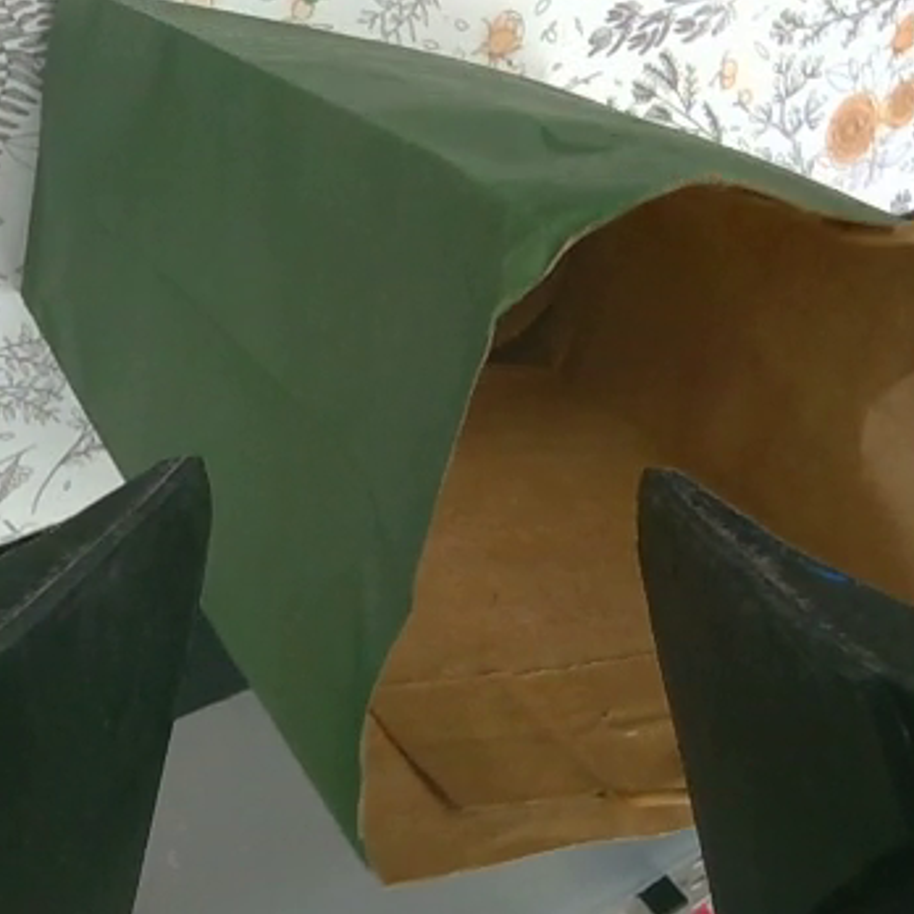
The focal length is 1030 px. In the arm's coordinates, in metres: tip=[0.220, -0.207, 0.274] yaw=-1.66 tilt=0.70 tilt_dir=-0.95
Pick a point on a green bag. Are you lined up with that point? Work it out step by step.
Green bag: at (287, 227)
Going straight down, the gripper lands at: (381, 447)
Gap right in the image ≈ 0.011 m, ignoring height (the point only appears left of the landing spot because of the viewpoint)
Gap up in the image ≈ 0.018 m
Image right, in the arm's axes = (cos(yaw), sin(yaw)) = (cos(-1.66), sin(-1.66)) = (-0.089, -0.996)
Image up, in the arm's axes = (-sin(yaw), cos(yaw)) = (0.996, -0.089)
Move = gap right * image right + gap up * image up = 0.011 * (-0.089, -0.996) + 0.018 * (0.996, -0.089) = (0.017, -0.013) m
Target = tip + move = (0.220, -0.207) + (0.017, -0.013) = (0.237, -0.220) m
Length of the move = sqrt(0.017^2 + (-0.013)^2) = 0.021 m
Lined up (within 0.02 m)? 0.021 >= 0.02, so no
